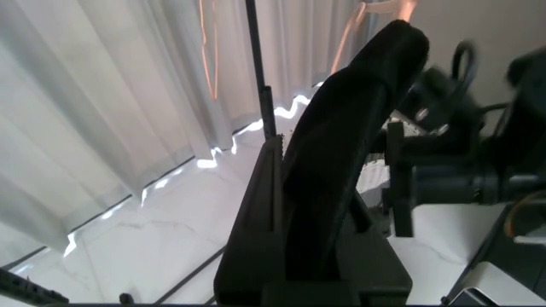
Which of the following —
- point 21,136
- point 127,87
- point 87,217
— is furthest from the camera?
point 87,217

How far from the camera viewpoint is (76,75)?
3.376ft

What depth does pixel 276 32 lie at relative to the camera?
1.451 metres

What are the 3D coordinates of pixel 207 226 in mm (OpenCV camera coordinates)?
(-301, 339, 1329)

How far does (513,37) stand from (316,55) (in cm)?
96.5

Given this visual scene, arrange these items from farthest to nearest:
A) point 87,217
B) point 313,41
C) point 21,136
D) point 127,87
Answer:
point 313,41, point 87,217, point 127,87, point 21,136

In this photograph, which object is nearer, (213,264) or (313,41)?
(213,264)

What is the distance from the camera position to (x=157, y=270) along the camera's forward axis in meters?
1.198

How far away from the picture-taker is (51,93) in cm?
98.8

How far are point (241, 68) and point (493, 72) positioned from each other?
3.866ft

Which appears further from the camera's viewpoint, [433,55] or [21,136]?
[433,55]

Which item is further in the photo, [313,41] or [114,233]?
[313,41]

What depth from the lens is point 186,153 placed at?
157.7 centimetres

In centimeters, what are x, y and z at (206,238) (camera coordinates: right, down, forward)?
(-30.0, 38.4, 128.8)

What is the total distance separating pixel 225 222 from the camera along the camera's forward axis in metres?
1.335

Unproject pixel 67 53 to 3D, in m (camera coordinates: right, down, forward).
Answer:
(-0.713, -0.362, 0.963)

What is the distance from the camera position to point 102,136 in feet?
4.028

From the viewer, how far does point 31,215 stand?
115.7cm

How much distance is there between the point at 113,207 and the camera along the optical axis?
142.5 centimetres

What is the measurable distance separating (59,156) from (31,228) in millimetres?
336

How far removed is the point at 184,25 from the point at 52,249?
1.194 m

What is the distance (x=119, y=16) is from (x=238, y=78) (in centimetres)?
63.7

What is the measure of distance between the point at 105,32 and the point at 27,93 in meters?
0.335
